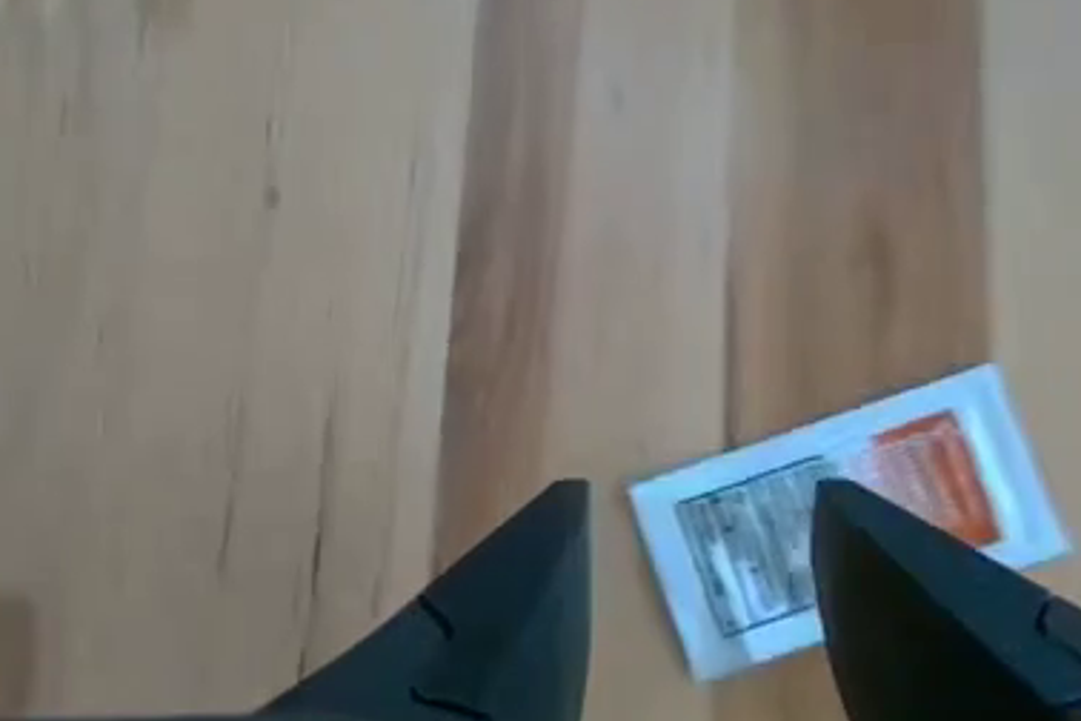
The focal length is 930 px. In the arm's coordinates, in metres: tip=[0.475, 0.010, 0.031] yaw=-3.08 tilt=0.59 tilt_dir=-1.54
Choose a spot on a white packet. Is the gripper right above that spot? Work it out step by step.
White packet: at (930, 444)
Spot straight below the gripper: (683, 533)
Offset right in the image ≈ 0.042 m
Offset up in the image ≈ 0.014 m
Image right, in the arm's axes = (cos(yaw), sin(yaw)) = (cos(-3.08), sin(-3.08)) = (-0.998, -0.062)
Image up, in the arm's axes = (-sin(yaw), cos(yaw)) = (0.062, -0.998)
Move = offset right × image right + offset up × image up = 0.042 × (-0.998, -0.062) + 0.014 × (0.062, -0.998) = (-0.041, -0.017) m
New position = tip + move = (0.475, 0.010) + (-0.041, -0.017) = (0.434, -0.007) m
Distance to move = √((-0.041)² + (-0.017)²) = 0.044 m
Lined up (within 0.02 m)? 0.044 ≥ 0.02, so no
